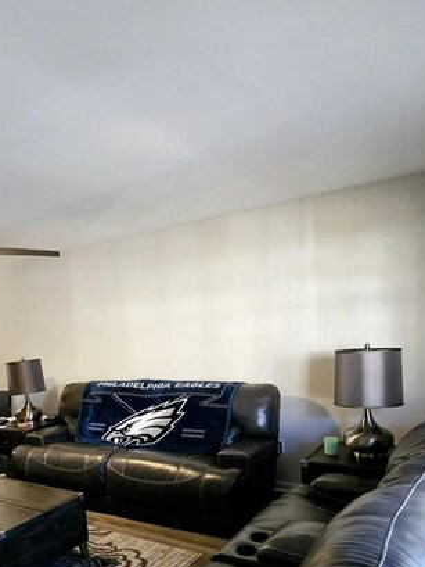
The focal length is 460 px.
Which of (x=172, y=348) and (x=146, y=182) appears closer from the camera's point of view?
(x=146, y=182)

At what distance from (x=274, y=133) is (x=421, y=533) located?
198cm

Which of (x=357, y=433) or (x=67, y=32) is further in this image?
(x=357, y=433)

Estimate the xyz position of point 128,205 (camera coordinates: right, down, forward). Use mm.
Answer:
(-656, -530, 3586)

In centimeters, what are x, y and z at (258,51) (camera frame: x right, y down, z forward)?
(12, -73, 182)

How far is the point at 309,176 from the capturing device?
11.2ft

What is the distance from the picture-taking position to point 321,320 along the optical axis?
3.90m

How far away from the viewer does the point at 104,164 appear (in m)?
2.70

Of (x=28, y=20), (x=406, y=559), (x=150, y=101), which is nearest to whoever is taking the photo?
(x=406, y=559)

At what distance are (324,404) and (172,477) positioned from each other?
141 cm

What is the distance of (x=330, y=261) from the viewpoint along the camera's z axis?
154 inches

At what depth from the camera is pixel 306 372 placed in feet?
12.9

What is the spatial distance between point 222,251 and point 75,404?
6.83 feet

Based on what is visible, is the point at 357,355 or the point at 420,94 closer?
the point at 420,94

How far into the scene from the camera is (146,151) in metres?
2.60

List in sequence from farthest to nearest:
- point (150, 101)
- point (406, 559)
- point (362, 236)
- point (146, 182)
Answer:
point (362, 236) → point (146, 182) → point (150, 101) → point (406, 559)

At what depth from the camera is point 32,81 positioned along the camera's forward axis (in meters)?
1.77

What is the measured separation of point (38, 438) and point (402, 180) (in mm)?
3584

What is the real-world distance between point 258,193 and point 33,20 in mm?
2393

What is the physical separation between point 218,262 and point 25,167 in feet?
6.84

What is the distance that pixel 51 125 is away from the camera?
2.14 m

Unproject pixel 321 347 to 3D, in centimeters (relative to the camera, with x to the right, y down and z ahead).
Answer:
(84, 56, 388)

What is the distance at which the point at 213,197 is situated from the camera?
145 inches
